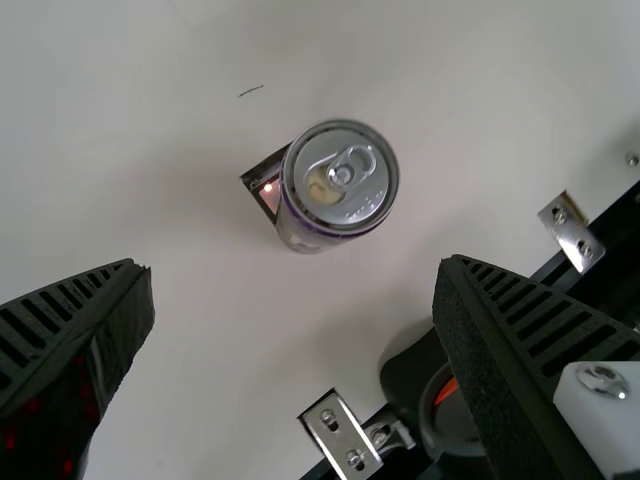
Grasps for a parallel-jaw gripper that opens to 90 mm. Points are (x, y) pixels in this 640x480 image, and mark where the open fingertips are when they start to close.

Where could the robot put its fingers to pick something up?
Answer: [[274, 141], [388, 236]]

